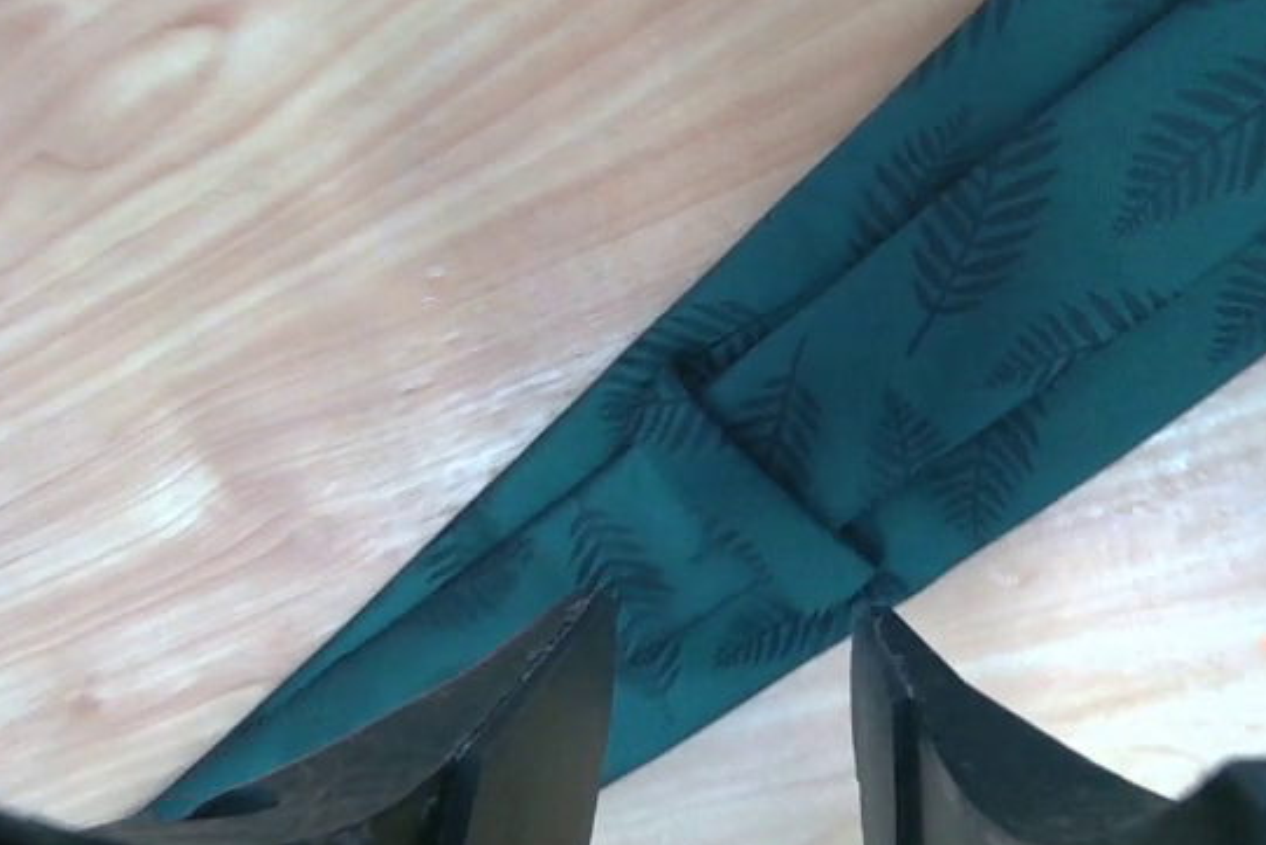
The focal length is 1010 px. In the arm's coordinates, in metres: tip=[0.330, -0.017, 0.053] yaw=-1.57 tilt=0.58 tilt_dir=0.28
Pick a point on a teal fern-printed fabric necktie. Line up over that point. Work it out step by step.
Teal fern-printed fabric necktie: pixel (1213, 115)
Going straight down, the gripper lands at: (766, 541)
Error right in the image ≈ 0.066 m
Error up in the image ≈ 0.070 m
Image right, in the arm's axes = (cos(yaw), sin(yaw)) = (cos(-1.57), sin(-1.57)) = (0.001, -1.000)
Image up, in the arm's axes = (-sin(yaw), cos(yaw)) = (1.000, 0.001)
Move = error right × image right + error up × image up = 0.066 × (0.001, -1.000) + 0.070 × (1.000, 0.001) = (0.070, -0.066) m
Goal = tip + move = (0.330, -0.017) + (0.070, -0.066) = (0.400, -0.083) m
Length of the move = √(0.070² + (-0.066)²) = 0.096 m
Already lined up (within 0.02 m)? 0.096 ≥ 0.02, so no
